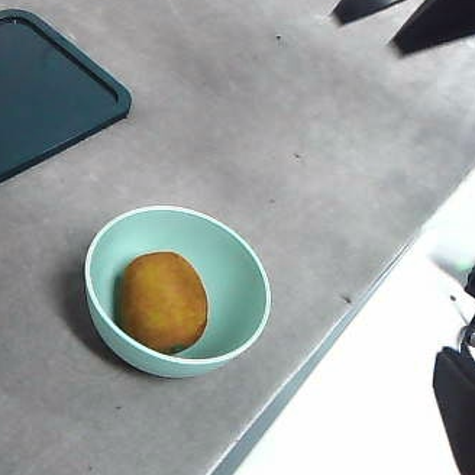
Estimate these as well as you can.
[request] How far in the gripper's pointing direction does the bowl at column 233, row 275 lie beyond the fingertips?
[reply] Roughly 0.303 m.
[request] Figure out the distance from the fingertips to the yellowish fruit at column 162, row 301.
[reply] Roughly 0.289 m.
[request] How far does the bowl at column 233, row 275 sit to either side of the jaws?
[reply] Right 0.027 m.
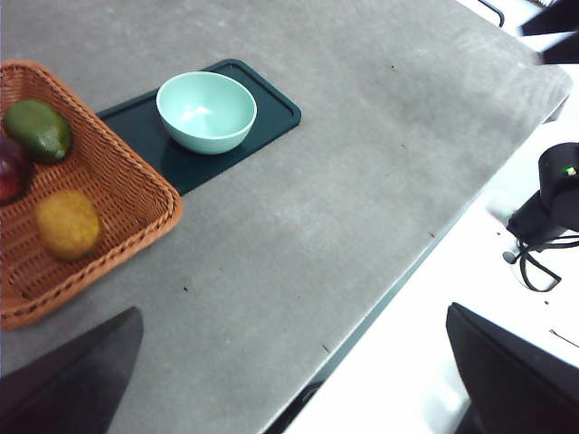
[request] How far in the gripper's pointing direction does the dark red fruit at column 11, row 171 lie beyond the fingertips?
[reply] Roughly 0.291 m.
[request] Figure out the distance from the fingertips to the yellowish fruit at column 68, row 223.
[reply] Roughly 0.340 m.
[request] How far does the dark red fruit at column 11, row 171 sit to either side of the jaws?
[reply] Left 0.281 m.
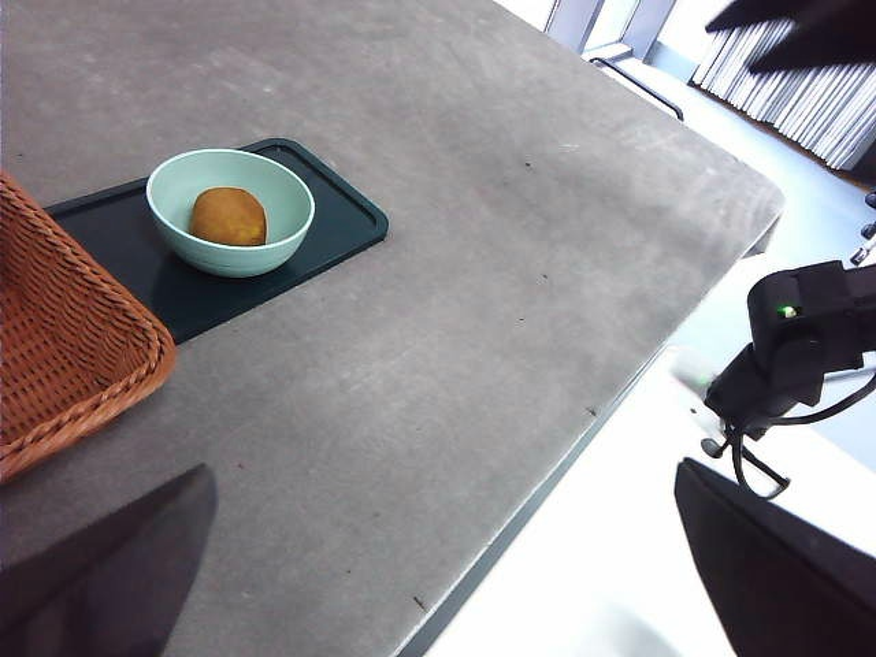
[request] How far in the gripper's pointing direction does the brown wicker basket at column 56, row 344 lie beyond the fingertips?
[reply] Roughly 0.274 m.
[request] Figure out the distance from the fingertips to the mint-green bowl at column 274, row 247.
[reply] Roughly 0.377 m.
[request] How far does the orange-brown fruit at column 227, row 216 sit to either side of the jaws?
[reply] Left 0.168 m.
